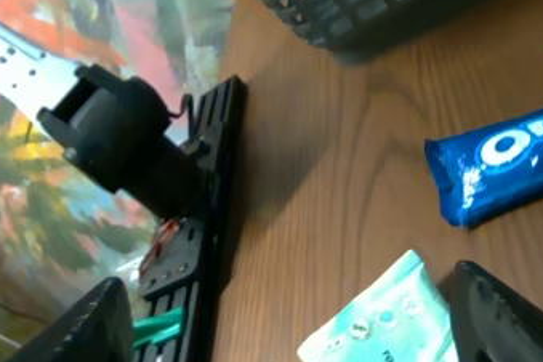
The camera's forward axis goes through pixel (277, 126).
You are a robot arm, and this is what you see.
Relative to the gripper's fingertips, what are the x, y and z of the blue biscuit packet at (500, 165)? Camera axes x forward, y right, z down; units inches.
(7.9, 5.0, -0.5)
